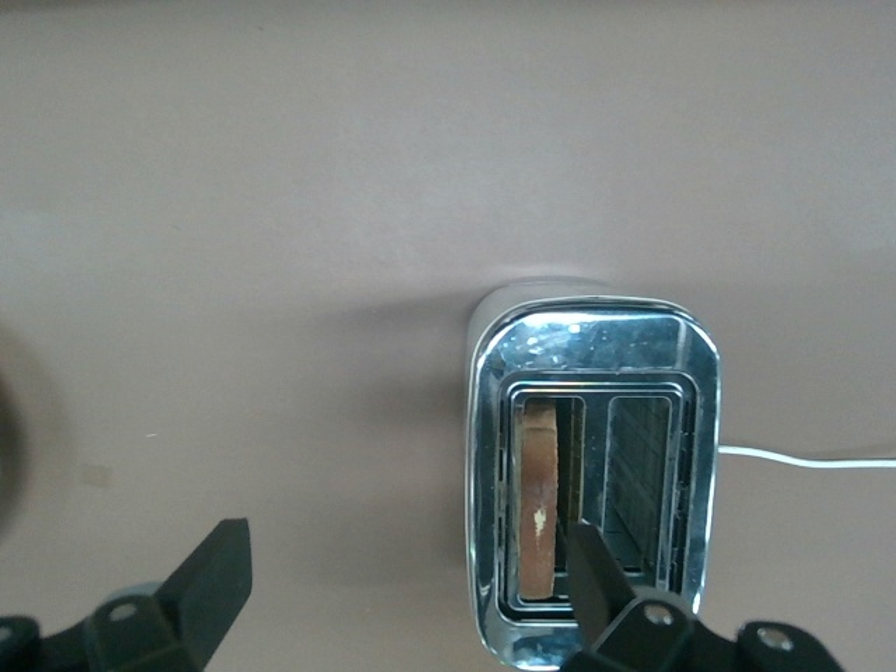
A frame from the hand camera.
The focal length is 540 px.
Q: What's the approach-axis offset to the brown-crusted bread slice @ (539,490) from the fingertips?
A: about 12.1cm
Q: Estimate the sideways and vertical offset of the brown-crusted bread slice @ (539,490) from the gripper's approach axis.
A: 5.9cm right; 3.6cm down
